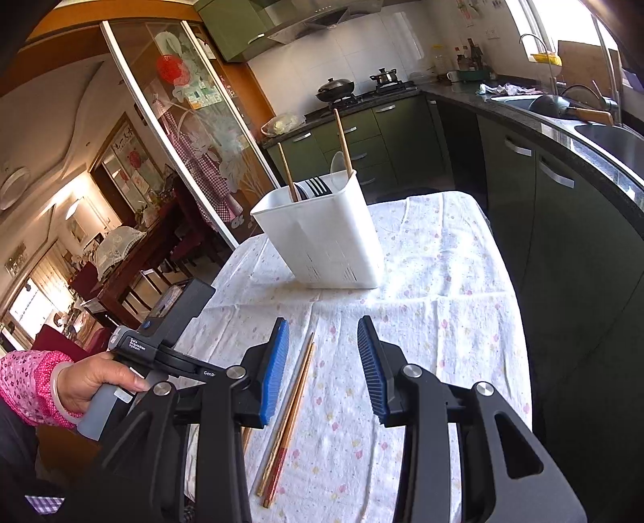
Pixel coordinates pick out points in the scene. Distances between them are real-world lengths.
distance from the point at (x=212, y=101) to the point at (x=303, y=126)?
Close to 0.71 m.
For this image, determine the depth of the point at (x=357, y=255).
Roughly 0.31 m.
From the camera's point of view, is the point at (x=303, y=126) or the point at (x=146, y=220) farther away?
The point at (x=146, y=220) sits farther back.
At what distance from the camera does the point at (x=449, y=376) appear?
Maybe 0.21 m.
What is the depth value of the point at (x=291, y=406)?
It's about 0.26 m away.
